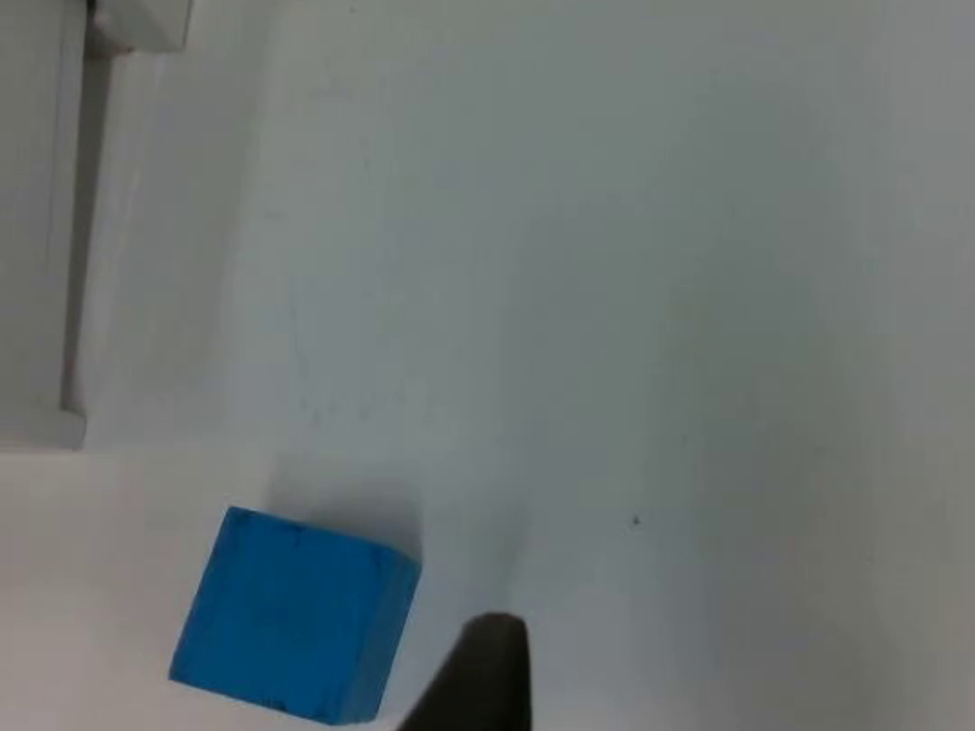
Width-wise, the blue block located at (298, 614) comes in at 6 cm.
